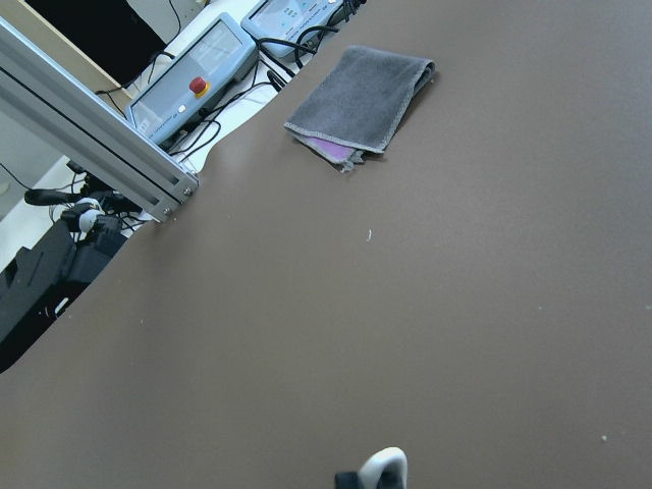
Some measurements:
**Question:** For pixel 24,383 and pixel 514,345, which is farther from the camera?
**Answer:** Pixel 24,383.

